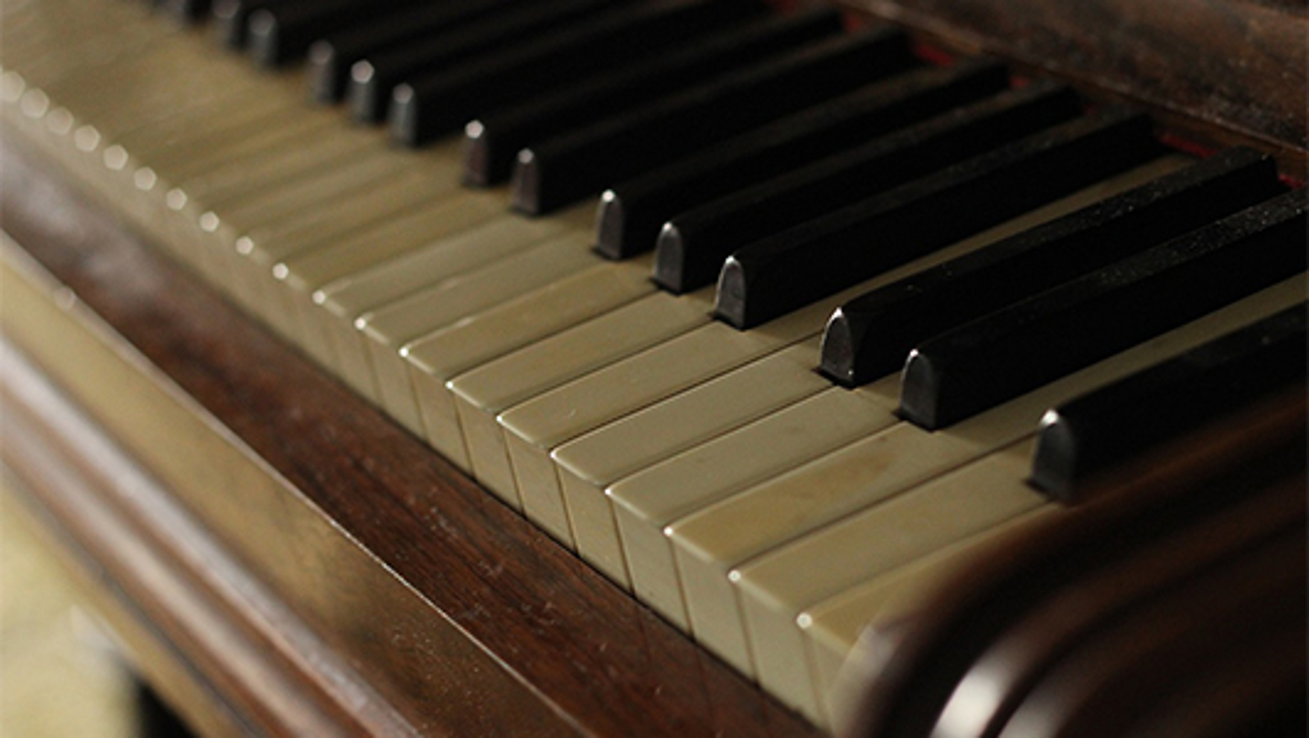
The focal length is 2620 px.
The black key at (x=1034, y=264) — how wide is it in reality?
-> 1.0 centimeters.
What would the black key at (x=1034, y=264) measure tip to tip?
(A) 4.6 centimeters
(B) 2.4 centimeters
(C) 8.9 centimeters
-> C
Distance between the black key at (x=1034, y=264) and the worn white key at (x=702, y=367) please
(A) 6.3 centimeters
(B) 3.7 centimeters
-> A
